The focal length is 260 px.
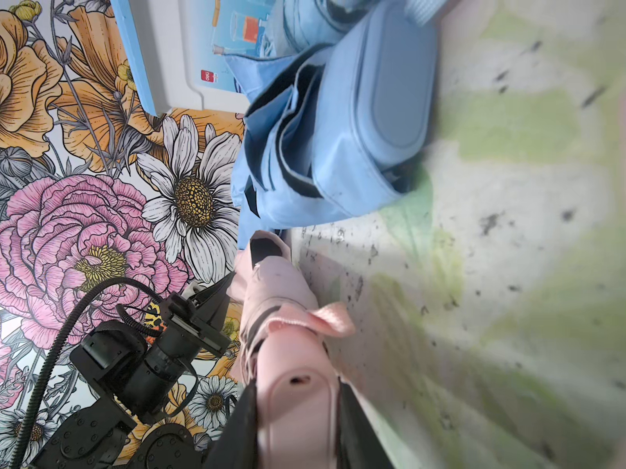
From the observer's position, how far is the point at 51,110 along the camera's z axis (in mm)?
466

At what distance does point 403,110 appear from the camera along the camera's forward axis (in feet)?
0.277

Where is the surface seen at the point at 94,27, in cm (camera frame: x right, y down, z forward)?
(-40.9, -36.1, 48.4)

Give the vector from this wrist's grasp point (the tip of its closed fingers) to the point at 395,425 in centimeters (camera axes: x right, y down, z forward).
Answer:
(3.7, 1.6, 1.1)

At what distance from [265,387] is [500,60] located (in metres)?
0.104

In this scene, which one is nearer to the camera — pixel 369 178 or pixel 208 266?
pixel 369 178

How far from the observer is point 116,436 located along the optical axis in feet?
0.896

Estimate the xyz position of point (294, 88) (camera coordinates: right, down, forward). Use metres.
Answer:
(-0.008, -0.056, 0.111)

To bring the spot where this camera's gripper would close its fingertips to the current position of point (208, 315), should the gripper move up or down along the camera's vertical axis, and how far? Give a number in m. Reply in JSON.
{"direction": "down", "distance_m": 0.051}

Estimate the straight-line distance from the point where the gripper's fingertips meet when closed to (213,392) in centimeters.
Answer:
62.0

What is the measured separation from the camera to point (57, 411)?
483 mm

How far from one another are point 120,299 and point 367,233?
0.592 m

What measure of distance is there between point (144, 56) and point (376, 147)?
0.351 meters

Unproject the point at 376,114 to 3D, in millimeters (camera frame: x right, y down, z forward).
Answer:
(19, -34, 82)

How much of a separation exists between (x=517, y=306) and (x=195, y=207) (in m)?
0.597

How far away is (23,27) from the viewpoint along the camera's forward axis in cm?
44.6

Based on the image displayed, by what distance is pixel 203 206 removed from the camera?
0.576m

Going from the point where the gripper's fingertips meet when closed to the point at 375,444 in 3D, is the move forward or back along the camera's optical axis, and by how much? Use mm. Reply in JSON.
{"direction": "back", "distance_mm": 30}

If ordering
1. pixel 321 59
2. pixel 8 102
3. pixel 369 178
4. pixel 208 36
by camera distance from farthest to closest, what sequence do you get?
pixel 8 102
pixel 208 36
pixel 321 59
pixel 369 178

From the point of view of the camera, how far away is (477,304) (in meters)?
0.074

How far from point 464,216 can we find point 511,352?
0.034 meters

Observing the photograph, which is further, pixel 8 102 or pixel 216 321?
pixel 8 102

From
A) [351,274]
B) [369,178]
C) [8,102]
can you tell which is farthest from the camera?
[8,102]

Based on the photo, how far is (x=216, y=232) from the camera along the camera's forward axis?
0.588 m

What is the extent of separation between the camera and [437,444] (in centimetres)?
8.5

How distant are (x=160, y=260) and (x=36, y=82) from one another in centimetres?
36.4

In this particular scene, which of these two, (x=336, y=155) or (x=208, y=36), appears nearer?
(x=336, y=155)
